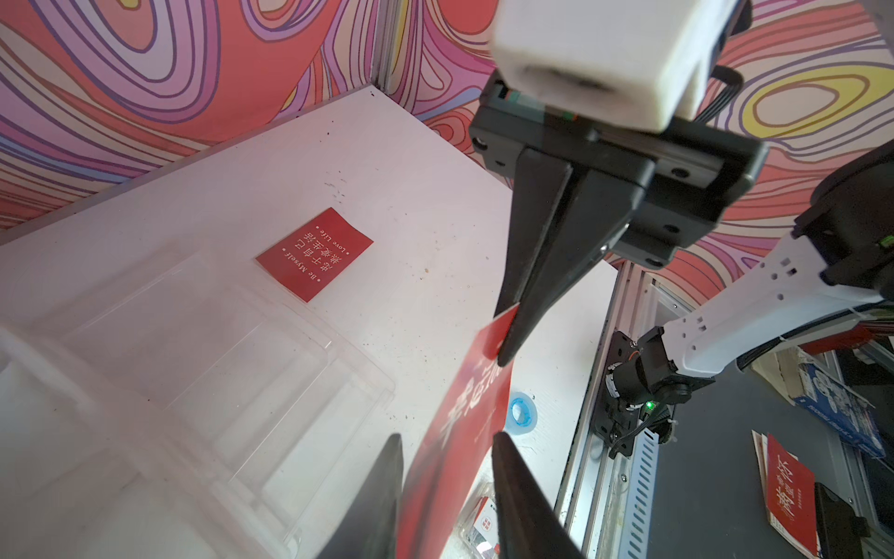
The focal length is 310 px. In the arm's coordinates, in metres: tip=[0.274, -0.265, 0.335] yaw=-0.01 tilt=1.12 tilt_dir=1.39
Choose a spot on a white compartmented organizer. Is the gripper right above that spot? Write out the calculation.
White compartmented organizer: at (187, 400)
Spot straight below the gripper: (444, 453)
Offset right in the image ≈ -0.190 m
Offset up in the image ≈ 0.080 m
Image right, in the arm's axes = (cos(yaw), sin(yaw)) = (cos(-0.01), sin(-0.01)) = (1.000, -0.010)
Image up, in the arm's axes = (-sin(yaw), cos(yaw)) = (0.010, 1.000)
Move = offset right · image right + offset up · image up = -0.190 · (1.000, -0.010) + 0.080 · (0.010, 1.000) = (-0.189, 0.082) m
Target = tip + move = (0.274, -0.265) + (-0.189, 0.082) = (0.085, -0.183) m
Distance to move = √((-0.189)² + 0.082²) = 0.206 m
Lined up (within 0.02 m)? 0.206 ≥ 0.02, so no
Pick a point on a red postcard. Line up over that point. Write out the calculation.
Red postcard: at (305, 261)
Spot straight below the gripper: (444, 453)
Offset right in the image ≈ -0.118 m
Offset up in the image ≈ 0.274 m
Image right, in the arm's axes = (cos(yaw), sin(yaw)) = (cos(-0.01), sin(-0.01)) = (1.000, -0.010)
Image up, in the arm's axes = (-sin(yaw), cos(yaw)) = (0.010, 1.000)
Move = offset right · image right + offset up · image up = -0.118 · (1.000, -0.010) + 0.274 · (0.010, 1.000) = (-0.115, 0.275) m
Target = tip + move = (0.274, -0.265) + (-0.115, 0.275) = (0.159, 0.010) m
Distance to move = √((-0.115)² + 0.275²) = 0.298 m
Lined up already (within 0.02 m)? 0.298 ≥ 0.02, so no
